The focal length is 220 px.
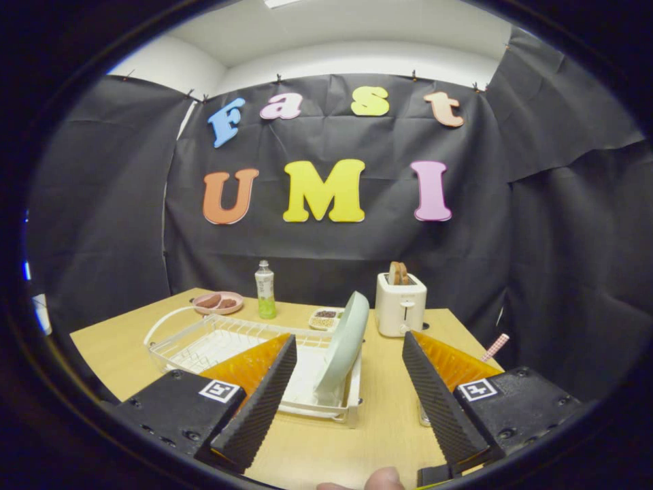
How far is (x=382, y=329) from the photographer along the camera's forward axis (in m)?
0.543

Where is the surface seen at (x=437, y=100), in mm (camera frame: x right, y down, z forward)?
(554, -906, 802)

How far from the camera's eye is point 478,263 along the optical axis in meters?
0.788

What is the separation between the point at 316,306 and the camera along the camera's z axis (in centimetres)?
81.3

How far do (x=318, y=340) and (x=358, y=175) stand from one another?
73.5 cm

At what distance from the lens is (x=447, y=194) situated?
817mm

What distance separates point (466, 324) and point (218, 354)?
98.4 cm

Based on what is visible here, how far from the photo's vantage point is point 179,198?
0.933m

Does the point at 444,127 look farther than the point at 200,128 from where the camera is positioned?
No

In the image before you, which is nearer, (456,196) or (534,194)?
(534,194)

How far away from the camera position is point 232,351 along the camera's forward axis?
0.418 m

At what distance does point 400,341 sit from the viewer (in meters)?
0.499

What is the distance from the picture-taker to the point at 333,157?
89.3cm

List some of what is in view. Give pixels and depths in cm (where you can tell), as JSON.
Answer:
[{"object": "bottle", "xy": [264, 290], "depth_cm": 66.2}, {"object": "checked handle", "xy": [495, 346], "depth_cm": 19.9}, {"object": "toaster", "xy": [400, 304], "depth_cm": 52.1}, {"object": "small tray", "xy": [324, 318], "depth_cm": 66.1}, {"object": "dish rack", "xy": [182, 340]}, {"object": "pink dish", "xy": [218, 301], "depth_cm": 74.0}]

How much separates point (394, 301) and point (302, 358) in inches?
11.11

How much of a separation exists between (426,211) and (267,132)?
2.820 feet

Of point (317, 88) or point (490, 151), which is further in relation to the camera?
point (317, 88)

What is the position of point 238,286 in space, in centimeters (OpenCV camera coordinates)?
(-41.2, 21.3, 94.3)
